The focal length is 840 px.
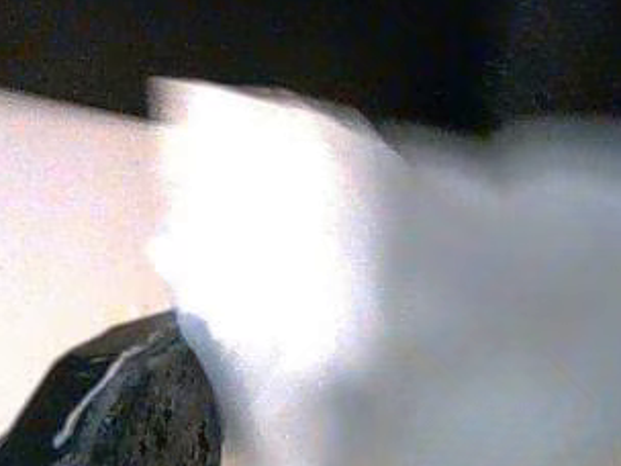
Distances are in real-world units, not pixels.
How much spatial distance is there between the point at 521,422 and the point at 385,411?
0.054 feet

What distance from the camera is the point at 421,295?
9.2cm

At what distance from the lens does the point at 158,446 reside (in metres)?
0.084

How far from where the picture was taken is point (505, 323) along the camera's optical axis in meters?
0.093

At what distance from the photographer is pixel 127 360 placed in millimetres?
84

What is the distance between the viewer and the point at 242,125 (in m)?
0.094

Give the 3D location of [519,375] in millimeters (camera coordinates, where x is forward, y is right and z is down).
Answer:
(94, 24, 16)

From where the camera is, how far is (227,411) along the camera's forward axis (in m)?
0.095

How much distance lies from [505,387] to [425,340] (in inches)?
0.45

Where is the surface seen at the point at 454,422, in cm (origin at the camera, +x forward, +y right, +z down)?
(9.7, 1.7, 2.2)

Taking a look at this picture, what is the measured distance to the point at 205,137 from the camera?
94 millimetres

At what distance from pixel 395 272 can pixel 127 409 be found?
1.23 inches

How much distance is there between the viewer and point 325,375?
3.66 inches

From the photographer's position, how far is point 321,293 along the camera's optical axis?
92 mm

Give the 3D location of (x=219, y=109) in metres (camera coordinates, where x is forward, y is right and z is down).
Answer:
(0.095, -0.010, -0.014)
